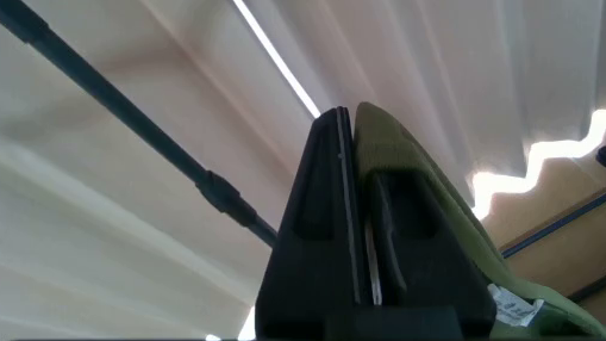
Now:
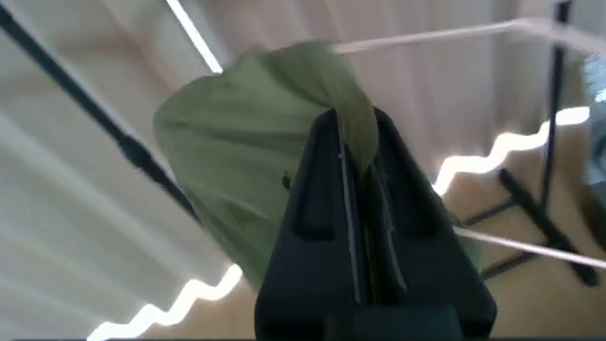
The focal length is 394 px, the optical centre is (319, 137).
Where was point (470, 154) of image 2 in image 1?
[562, 137]
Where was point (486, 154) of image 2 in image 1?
[583, 135]
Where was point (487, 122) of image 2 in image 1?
[586, 99]
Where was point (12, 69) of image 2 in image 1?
[43, 100]
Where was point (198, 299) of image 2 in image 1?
hidden
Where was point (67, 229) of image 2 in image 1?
[122, 274]
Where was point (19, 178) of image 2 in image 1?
[64, 225]
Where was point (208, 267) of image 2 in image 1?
hidden
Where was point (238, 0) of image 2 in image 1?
out of view
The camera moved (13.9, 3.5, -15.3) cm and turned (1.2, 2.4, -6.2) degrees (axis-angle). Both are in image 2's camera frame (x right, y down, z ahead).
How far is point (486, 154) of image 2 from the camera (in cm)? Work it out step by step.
Match in image 1: (583, 135)
Lens distortion: small
With the camera's turn undone = (583, 135) rotated by (-1.2, -2.4, 6.2) degrees = (558, 170)
Parallax in x = 558 − 486 = 72 px
Pixels from centre = 558 − 319 = 239 px
Depth = (focal length × move right − pixels from centre × move ahead) / parallax = (394 × 13.9 − 239 × (-15.3)) / 72 = (5476.6 − (-3656.7)) / 72 = 9133.3 / 72 = 126.9 cm
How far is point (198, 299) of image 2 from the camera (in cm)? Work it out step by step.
Match in image 1: hidden, so can't triangulate
Estimated depth ≈ 136.6 cm
